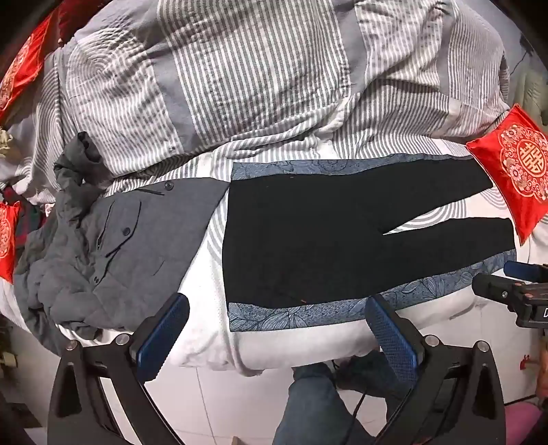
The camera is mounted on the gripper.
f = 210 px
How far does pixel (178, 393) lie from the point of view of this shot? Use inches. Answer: about 31.2in
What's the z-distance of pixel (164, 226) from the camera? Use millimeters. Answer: about 434mm
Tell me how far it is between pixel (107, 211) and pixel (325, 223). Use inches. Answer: about 22.6in
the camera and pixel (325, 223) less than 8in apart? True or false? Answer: false
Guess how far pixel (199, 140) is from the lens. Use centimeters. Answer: about 46.8cm
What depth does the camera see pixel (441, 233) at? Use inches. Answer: about 14.6in
